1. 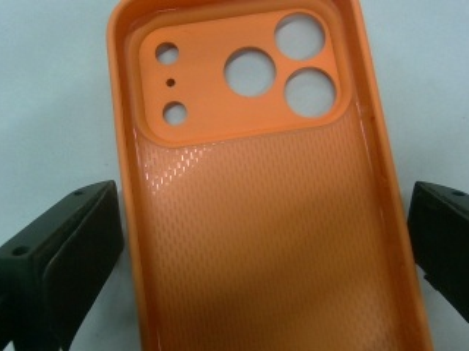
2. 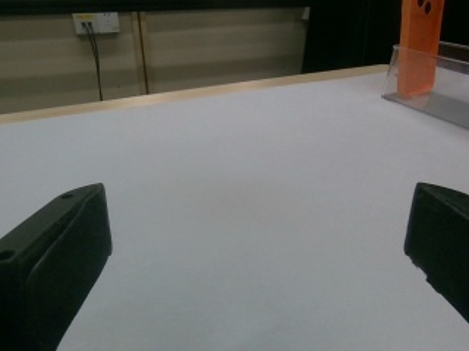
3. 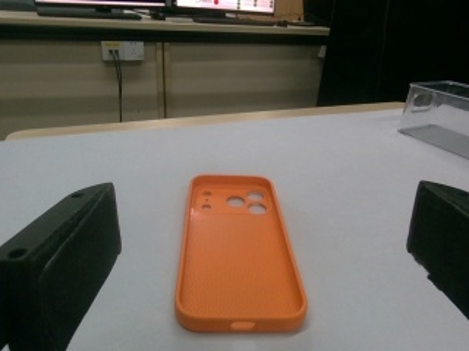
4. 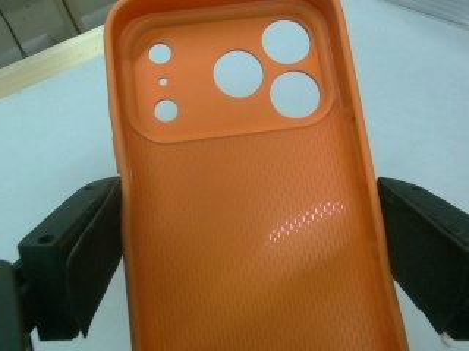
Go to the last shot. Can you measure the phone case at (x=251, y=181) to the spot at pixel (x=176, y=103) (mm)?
33

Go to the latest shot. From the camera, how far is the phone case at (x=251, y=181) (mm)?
93

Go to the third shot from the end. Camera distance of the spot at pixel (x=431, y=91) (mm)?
419

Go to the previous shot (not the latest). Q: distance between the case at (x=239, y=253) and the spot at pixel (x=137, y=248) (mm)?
75

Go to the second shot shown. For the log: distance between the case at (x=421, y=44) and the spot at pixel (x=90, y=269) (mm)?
526

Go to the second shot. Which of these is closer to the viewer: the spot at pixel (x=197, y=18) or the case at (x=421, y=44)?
case at (x=421, y=44)

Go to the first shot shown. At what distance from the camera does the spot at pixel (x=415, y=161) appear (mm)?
103

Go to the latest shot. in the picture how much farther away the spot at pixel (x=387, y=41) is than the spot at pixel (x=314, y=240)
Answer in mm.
201

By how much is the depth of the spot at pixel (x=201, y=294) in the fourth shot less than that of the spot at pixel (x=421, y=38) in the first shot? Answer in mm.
21

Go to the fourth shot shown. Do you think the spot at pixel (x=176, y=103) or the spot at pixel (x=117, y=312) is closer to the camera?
spot at pixel (x=176, y=103)

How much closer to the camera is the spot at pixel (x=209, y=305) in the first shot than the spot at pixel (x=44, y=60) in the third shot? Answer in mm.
1144

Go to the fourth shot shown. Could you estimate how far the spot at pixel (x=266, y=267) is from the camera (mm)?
89

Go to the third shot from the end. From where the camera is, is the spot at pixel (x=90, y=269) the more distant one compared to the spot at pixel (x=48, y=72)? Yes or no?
no

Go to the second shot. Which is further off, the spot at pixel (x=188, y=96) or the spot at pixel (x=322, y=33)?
spot at pixel (x=322, y=33)

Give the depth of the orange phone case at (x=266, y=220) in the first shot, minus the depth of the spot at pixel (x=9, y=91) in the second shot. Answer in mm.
-1135

